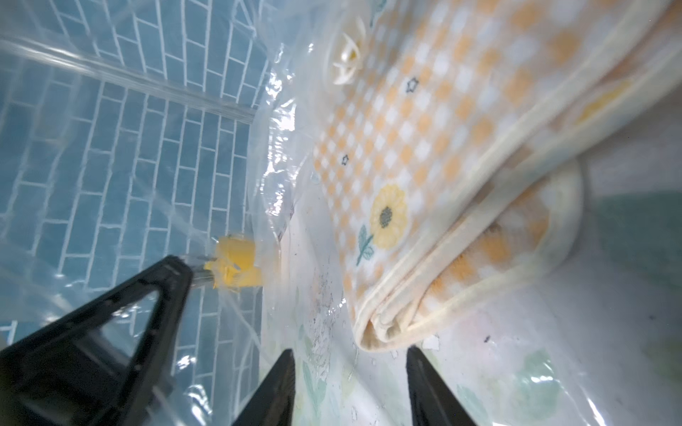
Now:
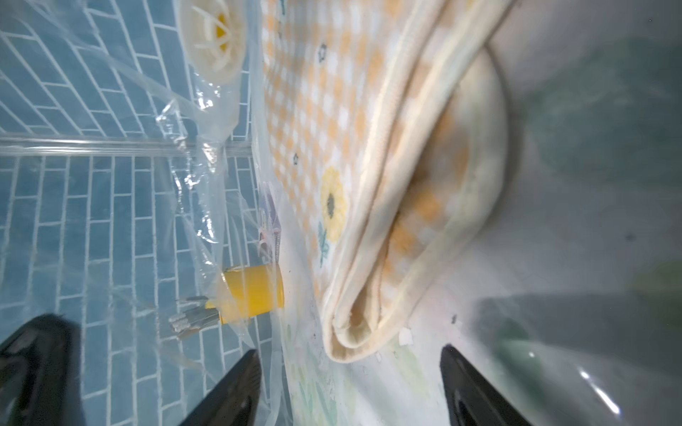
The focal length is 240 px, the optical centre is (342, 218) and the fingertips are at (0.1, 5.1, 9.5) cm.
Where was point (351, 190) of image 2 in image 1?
[418, 213]
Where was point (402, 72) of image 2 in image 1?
[509, 148]
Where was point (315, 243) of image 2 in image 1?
[354, 242]
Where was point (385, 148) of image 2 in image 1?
[473, 197]
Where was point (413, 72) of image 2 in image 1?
[517, 151]
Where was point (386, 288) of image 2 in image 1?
[430, 301]
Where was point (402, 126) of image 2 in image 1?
[493, 185]
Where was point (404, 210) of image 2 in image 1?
[471, 247]
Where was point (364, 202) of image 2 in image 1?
[438, 230]
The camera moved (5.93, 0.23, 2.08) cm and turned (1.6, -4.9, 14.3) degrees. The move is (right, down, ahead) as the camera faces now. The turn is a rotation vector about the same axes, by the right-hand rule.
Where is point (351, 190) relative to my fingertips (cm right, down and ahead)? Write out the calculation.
In image 1: (418, 213)
Lens distortion: small
Without the rotation = (418, 213) rotated by (-1.6, 4.9, -14.3) degrees = (438, 198)
Disparity in x = 438 - 351 = 87 px
Pixels from centre = 438 - 342 = 96 px
Depth = (focal length * move right - pixels from centre * move ahead) / disparity = (240 * 5.93 - 96 * 2.08) / 87 = (1423.2 - 199.68) / 87 = 1223.52 / 87 = 14.1 cm
Right of the camera = (x - centre x) * depth / focal length = (351 - 342) * 14.1 / 240 = 0.5 cm
Down from the camera = (y - centre y) * depth / focal length = (190 - 218) * 14.1 / 240 = -1.6 cm
From the fingertips = (right, down, depth) - fingertips = (0.5, -1.6, 14.1) - (0.1, 5.1, 9.5) = (0.4, -6.7, 4.6) cm
Between the fingers? no
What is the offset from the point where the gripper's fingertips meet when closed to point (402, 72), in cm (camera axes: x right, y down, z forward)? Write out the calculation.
In image 1: (509, 148)
Lens distortion: small
Without the rotation = (509, 148) rotated by (-1.6, 4.9, -14.3) degrees = (516, 107)
Disparity in x = 516 - 402 = 114 px
Pixels from centre = 516 - 342 = 174 px
Depth = (focal length * move right - pixels from centre * move ahead) / disparity = (240 * 5.93 - 174 * 2.08) / 114 = (1423.2 - 361.92) / 114 = 1061.28 / 114 = 9.3 cm
Right of the camera ≈ 2.3 cm
Down from the camera ≈ -5.3 cm
From the fingertips = (right, down, depth) - fingertips = (2.3, -5.3, 9.3) - (0.1, 5.1, 9.5) = (2.2, -10.4, -0.2) cm
Between the fingers? no
